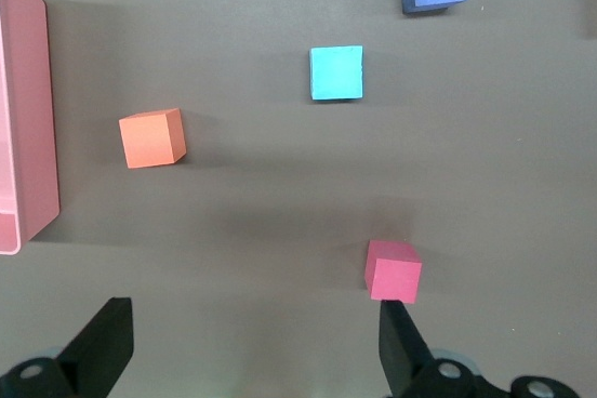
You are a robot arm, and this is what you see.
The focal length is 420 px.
Moving forward 16 cm along where it's aimed, does the hand stay short of the block at 153,134? Answer yes or no. -> yes
Determine if the block at 153,134 is positioned left of the end effector. Answer yes or no. -> yes
In the gripper's own frame, where vertically is the block at 153,134 compared with the gripper's line of pointing in centimeters? -> up: 5.1
